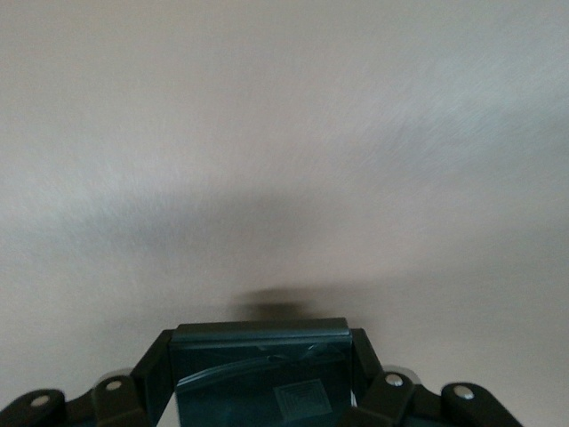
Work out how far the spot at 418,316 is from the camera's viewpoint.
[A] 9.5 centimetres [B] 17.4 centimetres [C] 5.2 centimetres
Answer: B
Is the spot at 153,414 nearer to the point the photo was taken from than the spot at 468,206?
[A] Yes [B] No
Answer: A
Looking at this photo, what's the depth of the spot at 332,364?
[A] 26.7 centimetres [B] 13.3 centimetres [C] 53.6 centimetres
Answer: B
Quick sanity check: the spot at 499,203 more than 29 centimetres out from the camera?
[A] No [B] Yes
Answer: A
